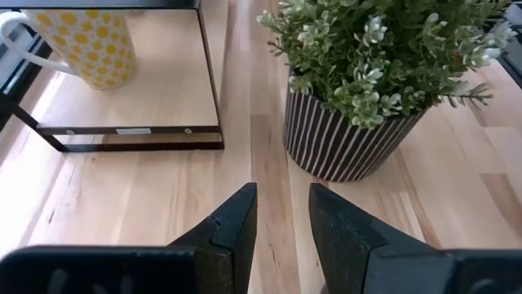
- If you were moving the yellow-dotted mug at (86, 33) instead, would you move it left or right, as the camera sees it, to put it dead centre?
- right
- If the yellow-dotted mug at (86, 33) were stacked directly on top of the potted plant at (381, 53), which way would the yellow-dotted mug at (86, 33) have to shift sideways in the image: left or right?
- right
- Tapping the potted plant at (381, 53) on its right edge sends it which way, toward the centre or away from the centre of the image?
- toward the centre
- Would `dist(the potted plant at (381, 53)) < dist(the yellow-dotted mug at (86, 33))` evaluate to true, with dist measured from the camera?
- yes
